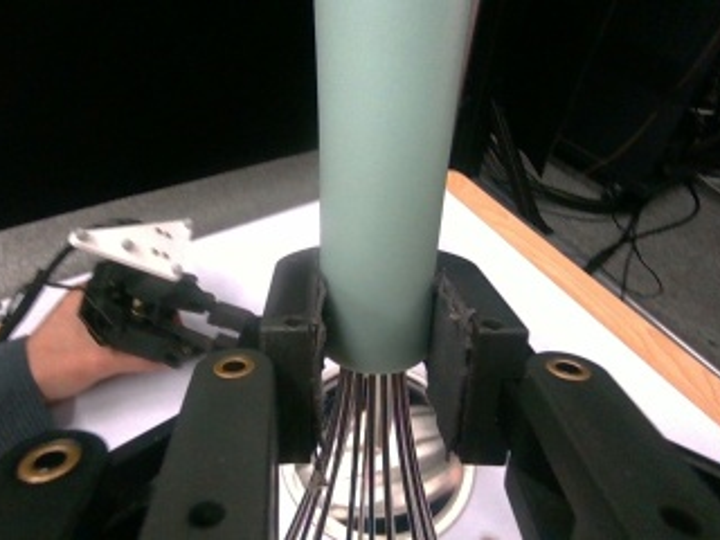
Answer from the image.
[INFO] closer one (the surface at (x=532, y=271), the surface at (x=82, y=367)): the surface at (x=82, y=367)
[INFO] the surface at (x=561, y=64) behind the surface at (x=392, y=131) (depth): 1303 millimeters
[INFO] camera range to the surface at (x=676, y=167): 1604 millimeters
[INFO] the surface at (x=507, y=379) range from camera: 78 millimeters
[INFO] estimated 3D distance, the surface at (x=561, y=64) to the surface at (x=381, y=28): 1516 millimeters
